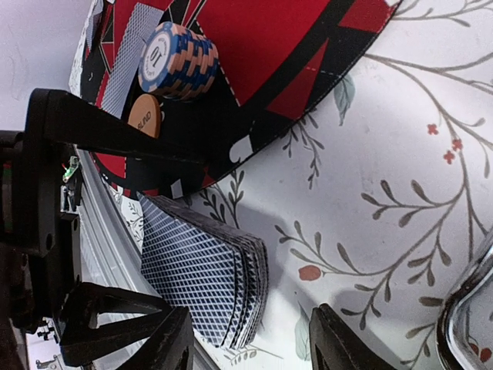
Input: can u tell if the deck is left or right of gripper
Output: Left
Input: Which gripper-frame move puts the fingers right at the round red-and-black board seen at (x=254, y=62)?
Output: 0.1 inches to the right, 3.5 inches up, 2.5 inches forward
Input: Check whether the orange button disc sits less than 3 inches away from the jaw tips. Write 1 for yes and 0 for no.
Output: 0
Input: How far away along the pointing direction is the deck from the gripper fingertips?
Output: 0.9 inches
